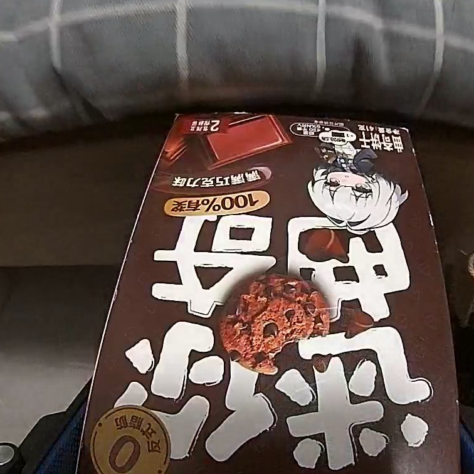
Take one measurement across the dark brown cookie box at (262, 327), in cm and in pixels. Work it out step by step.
True size: about 2.7 cm
Edges: (229, 353), (313, 288)
Size in the image = sqrt((313 - 229)^2 + (353 - 288)^2) = 106 px
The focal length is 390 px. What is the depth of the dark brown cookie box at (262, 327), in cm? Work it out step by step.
Depth = focal length * true size / size in the image = 390 * 2.7 / 106 = 9.9 cm
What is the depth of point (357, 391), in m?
0.09
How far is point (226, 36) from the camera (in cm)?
11.4
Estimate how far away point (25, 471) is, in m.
0.07
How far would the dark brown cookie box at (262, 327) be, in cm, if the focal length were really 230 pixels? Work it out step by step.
Depth = focal length * true size / size in the image = 230 * 2.7 / 106 = 5.9 cm
